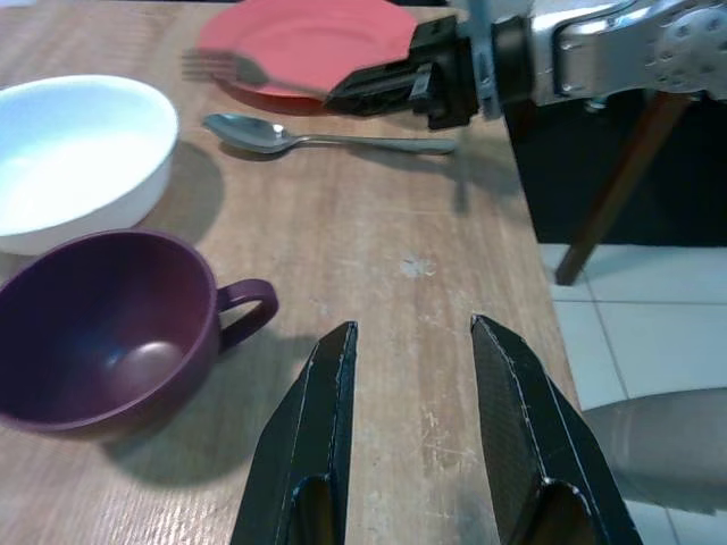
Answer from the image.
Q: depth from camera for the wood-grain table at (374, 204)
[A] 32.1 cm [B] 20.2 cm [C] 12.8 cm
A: [A]
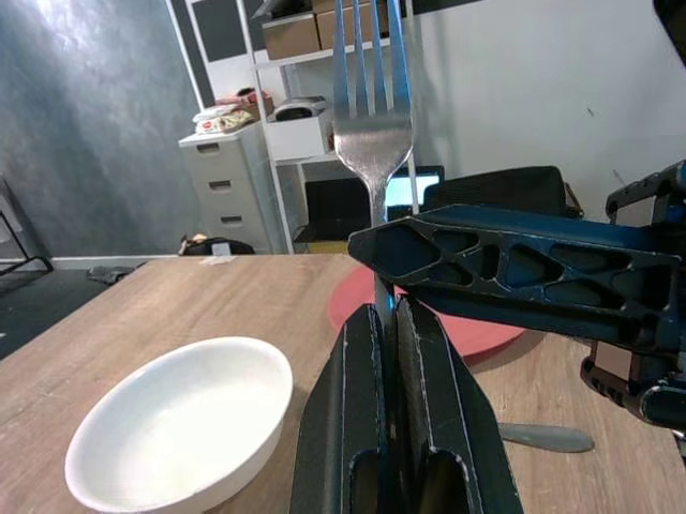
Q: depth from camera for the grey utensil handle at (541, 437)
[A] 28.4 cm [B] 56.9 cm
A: [A]
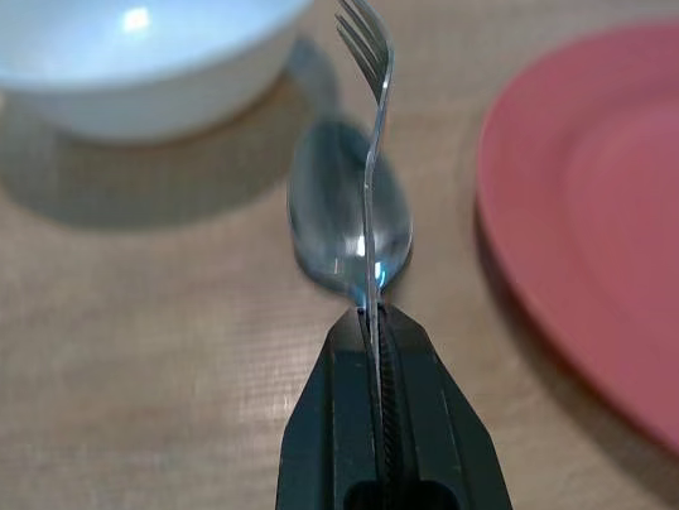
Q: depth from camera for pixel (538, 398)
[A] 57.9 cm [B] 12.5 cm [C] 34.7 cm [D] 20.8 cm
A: [B]
